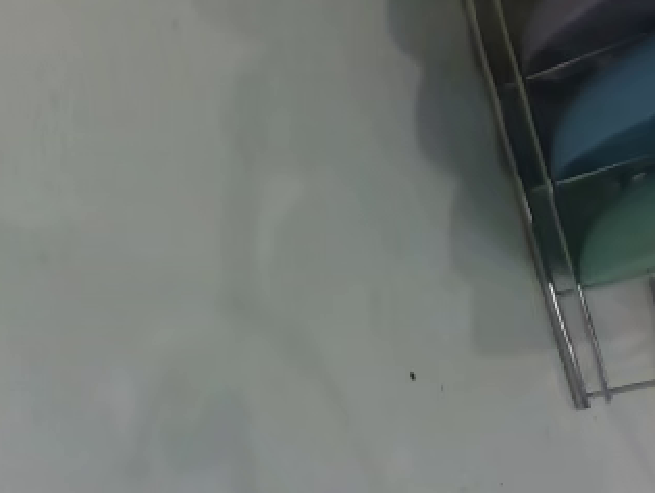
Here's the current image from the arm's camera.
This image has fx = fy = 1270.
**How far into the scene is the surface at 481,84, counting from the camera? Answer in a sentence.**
It's roughly 452 mm from the lens.

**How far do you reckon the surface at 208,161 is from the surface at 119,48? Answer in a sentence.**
It comes to 36 mm.

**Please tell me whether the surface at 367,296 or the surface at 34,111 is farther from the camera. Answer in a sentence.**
The surface at 367,296 is the more distant one.

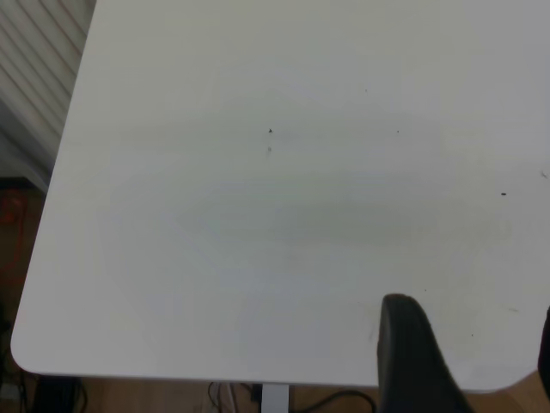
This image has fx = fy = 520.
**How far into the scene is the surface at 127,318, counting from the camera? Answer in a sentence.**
It's roughly 446 mm from the lens.

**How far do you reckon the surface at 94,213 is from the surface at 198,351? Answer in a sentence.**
It comes to 166 mm.

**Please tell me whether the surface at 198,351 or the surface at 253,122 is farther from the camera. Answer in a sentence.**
The surface at 253,122 is the more distant one.

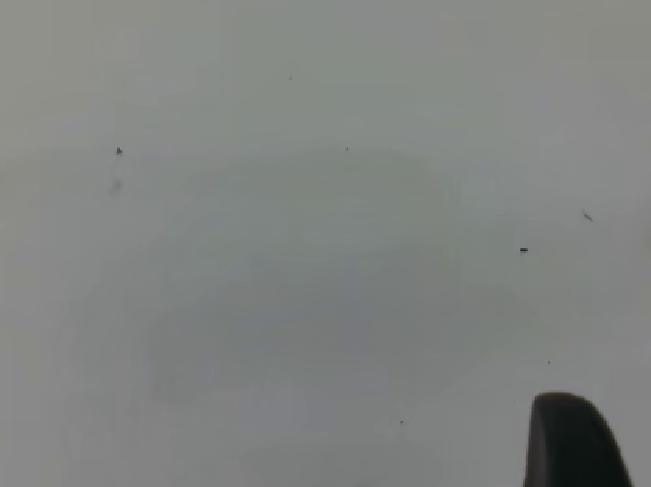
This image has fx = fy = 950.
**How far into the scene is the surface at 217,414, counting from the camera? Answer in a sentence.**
It's roughly 432 mm from the lens.

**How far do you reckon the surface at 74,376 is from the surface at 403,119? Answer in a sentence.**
It comes to 210 mm.

